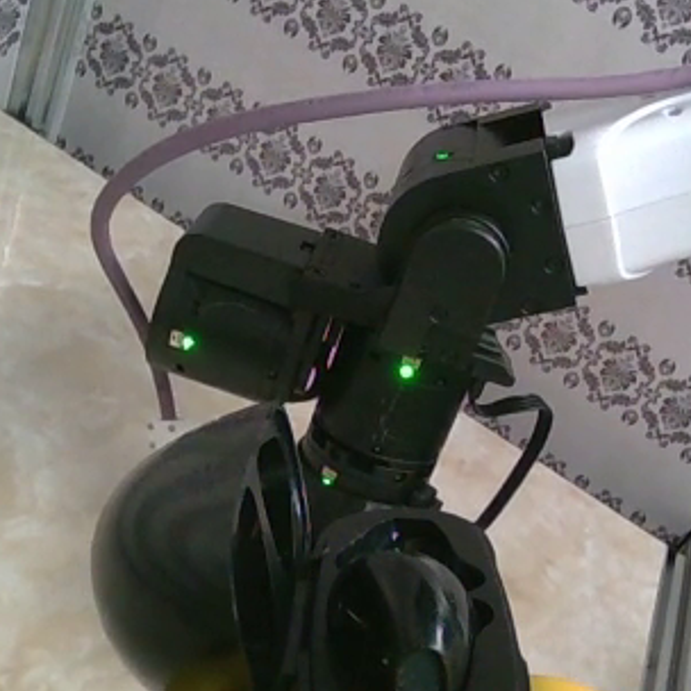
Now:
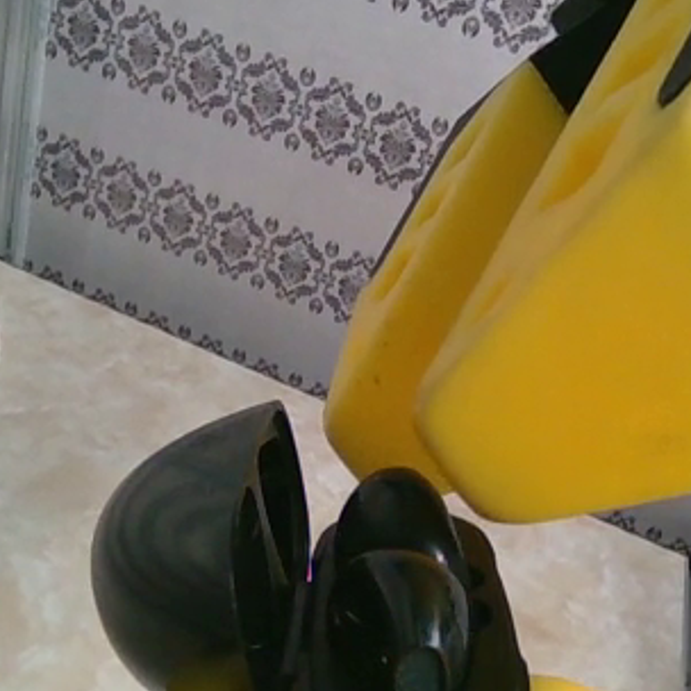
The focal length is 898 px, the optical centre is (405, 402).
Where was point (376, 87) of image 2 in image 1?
[445, 22]
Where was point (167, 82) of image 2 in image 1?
out of view
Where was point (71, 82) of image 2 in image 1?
out of view
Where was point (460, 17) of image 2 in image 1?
out of view
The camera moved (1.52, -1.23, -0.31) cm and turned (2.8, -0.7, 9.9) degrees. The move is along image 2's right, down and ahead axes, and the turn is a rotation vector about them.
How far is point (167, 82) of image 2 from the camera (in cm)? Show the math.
Match in image 1: out of view, so can't triangulate
Depth by eye ≈ 77.4 cm
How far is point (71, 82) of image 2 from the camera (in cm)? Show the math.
Match in image 1: out of view, so can't triangulate
Depth by eye ≈ 80.0 cm
